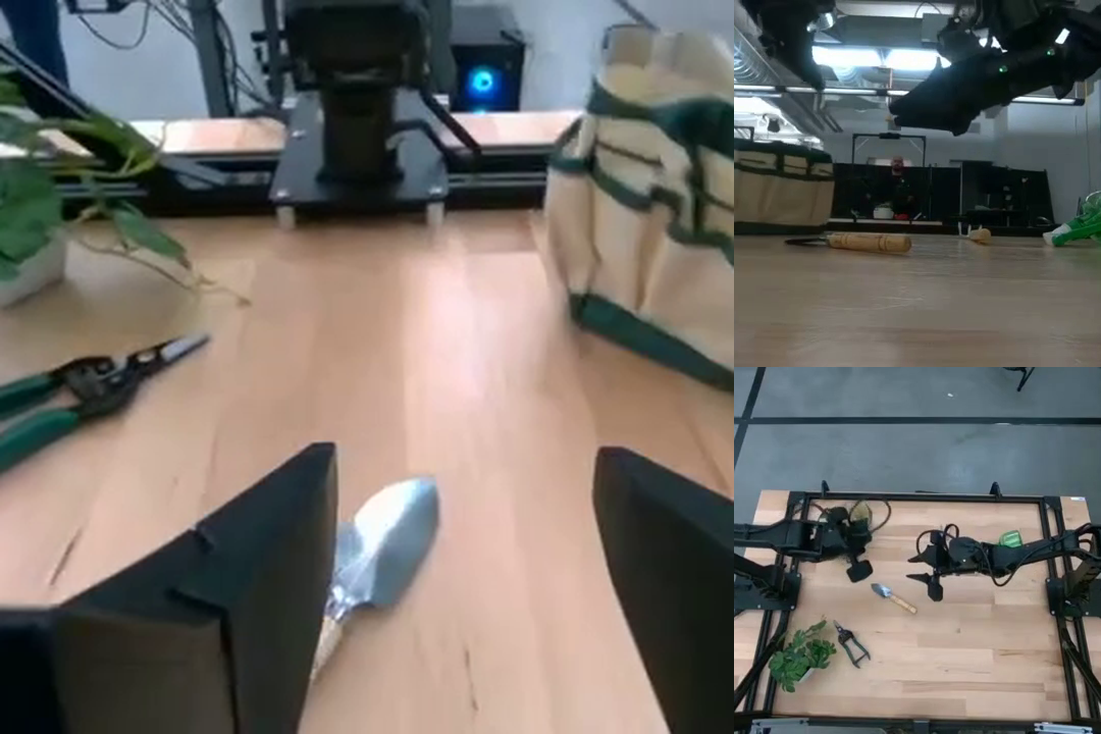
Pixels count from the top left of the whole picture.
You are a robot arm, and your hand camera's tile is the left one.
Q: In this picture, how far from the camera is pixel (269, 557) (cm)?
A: Its depth is about 7.2 centimeters.
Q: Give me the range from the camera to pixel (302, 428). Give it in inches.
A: About 12.9 inches.
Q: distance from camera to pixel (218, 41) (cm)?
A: I'd say 175.0 centimeters.
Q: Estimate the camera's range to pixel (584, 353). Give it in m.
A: Close to 0.356 meters.
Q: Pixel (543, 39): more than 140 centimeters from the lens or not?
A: yes
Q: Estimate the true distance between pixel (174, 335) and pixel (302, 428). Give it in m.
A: Estimated: 0.112 meters.
